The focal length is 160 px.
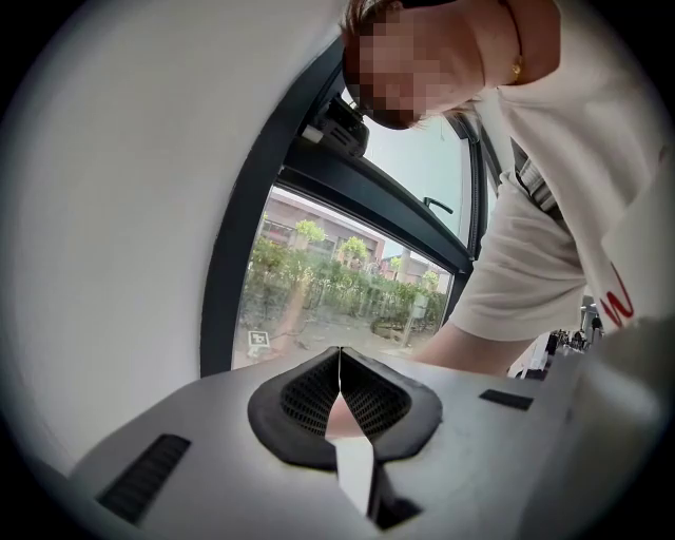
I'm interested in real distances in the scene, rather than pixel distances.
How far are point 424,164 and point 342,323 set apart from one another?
2.014ft

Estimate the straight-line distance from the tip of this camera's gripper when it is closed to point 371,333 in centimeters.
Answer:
43.2

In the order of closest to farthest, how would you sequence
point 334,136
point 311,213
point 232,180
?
point 232,180 → point 334,136 → point 311,213

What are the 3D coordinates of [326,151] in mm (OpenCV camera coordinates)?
(-21, -208, 248)

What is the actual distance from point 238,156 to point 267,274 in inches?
8.98

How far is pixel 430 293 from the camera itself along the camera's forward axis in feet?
2.085

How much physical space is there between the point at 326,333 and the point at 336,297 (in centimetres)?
10.5

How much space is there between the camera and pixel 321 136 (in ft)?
0.734

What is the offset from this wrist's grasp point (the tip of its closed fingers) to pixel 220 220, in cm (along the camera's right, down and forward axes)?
(-14.0, -10.6, 4.2)

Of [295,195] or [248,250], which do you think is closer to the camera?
[248,250]

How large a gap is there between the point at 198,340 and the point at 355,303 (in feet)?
1.216

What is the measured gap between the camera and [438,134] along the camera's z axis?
20.66 inches

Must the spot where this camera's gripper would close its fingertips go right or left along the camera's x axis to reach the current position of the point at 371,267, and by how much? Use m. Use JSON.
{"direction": "right", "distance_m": 0.088}

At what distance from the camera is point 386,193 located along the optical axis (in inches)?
12.85

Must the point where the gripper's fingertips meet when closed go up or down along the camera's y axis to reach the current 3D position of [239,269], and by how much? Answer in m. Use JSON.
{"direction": "up", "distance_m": 0.051}

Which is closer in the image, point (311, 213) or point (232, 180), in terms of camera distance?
point (232, 180)

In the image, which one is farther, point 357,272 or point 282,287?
point 357,272

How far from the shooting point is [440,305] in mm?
698

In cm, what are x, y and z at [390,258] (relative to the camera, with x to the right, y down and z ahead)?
(16.3, -2.7, 48.3)

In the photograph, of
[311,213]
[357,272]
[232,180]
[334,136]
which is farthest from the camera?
[357,272]

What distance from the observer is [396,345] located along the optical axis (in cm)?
57.2

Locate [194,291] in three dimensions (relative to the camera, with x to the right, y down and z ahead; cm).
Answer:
(-16.1, 2.7, 14.3)

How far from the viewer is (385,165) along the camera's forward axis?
1.282 feet

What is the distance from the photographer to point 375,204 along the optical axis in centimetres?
31.6

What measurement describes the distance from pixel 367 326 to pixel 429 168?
61.4 cm

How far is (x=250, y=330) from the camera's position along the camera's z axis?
12.33 inches

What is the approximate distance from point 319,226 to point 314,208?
4.2cm
